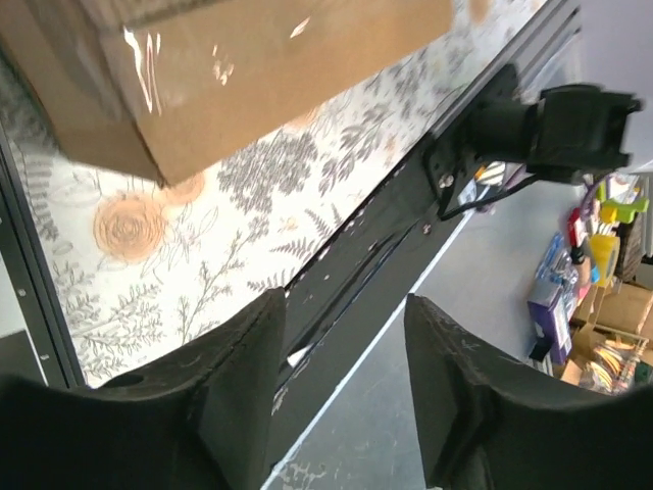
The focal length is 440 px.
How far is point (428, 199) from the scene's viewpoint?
44.9 centimetres

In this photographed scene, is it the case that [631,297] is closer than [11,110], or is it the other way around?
[11,110]

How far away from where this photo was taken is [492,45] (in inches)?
18.92

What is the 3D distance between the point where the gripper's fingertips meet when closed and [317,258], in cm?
21.8

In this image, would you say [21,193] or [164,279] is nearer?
[21,193]

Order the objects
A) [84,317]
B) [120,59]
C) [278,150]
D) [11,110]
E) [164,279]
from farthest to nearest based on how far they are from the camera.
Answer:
[278,150] > [164,279] > [84,317] > [11,110] > [120,59]

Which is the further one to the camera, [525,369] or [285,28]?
[285,28]

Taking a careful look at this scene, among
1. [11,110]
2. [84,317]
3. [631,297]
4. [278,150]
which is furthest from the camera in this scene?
[631,297]

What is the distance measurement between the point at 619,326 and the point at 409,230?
12.154 feet

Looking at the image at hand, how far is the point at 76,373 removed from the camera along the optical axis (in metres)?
0.237

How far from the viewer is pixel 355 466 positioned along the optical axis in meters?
0.457

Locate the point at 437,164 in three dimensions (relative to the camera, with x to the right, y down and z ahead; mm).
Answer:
(112, -81, 437)

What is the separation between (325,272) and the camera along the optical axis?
374 millimetres

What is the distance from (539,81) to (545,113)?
218 mm

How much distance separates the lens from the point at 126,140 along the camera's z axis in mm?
148

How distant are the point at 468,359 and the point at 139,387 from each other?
60 mm

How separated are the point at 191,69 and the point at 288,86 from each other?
39 millimetres

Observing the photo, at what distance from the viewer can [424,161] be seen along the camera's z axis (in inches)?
16.94

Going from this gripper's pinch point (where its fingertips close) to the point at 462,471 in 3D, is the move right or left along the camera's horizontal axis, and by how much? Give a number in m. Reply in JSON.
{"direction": "right", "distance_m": 0.017}

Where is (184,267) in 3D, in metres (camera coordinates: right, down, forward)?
(-0.091, 0.015, 0.288)

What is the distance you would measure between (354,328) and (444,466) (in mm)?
322

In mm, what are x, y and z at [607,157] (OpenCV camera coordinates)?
(247, -77, 369)

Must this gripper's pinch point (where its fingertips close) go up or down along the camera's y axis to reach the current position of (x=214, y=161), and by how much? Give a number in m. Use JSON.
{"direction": "up", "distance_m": 0.049}

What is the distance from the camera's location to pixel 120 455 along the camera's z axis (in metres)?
0.050

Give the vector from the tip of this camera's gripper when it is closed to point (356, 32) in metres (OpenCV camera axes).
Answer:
(0.006, -0.110, 0.036)

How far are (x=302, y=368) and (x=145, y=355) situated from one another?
0.136m

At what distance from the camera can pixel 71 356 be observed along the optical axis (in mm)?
233
